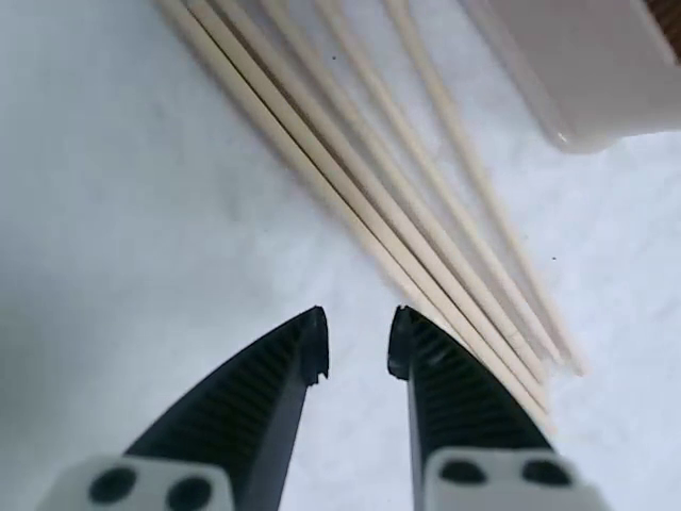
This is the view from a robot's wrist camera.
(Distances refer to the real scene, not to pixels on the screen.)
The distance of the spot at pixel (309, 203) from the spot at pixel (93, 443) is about 4.6 inches.
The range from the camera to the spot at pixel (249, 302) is 7.1 inches.
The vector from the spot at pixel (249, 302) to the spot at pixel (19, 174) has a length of 3.4 inches.
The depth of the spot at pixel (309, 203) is 7.2 inches.
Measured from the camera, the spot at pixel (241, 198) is 7.0 inches away.
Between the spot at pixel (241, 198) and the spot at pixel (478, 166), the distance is 3.7 inches.
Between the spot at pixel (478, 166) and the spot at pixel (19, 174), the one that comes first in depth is the spot at pixel (19, 174).
